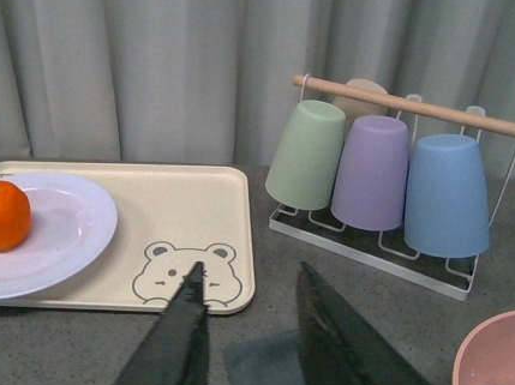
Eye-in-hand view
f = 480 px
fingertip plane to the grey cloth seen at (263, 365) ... 7.7 inches.
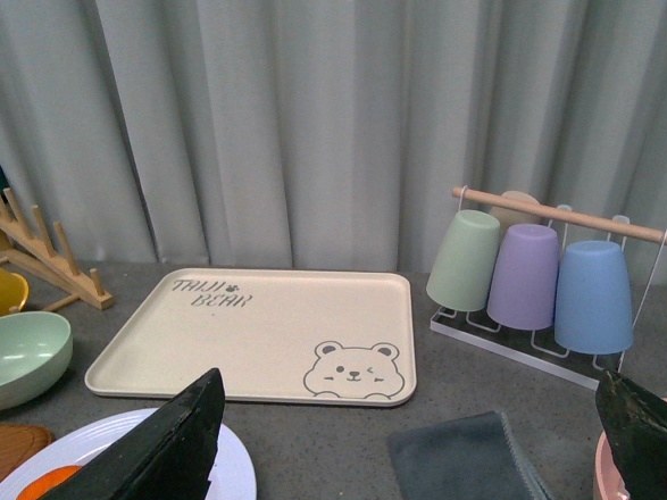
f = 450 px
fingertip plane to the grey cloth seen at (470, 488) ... 6.8 inches.
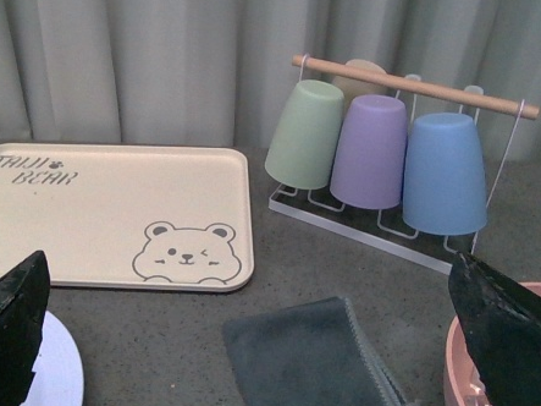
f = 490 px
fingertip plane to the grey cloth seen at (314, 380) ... 6.7 inches.
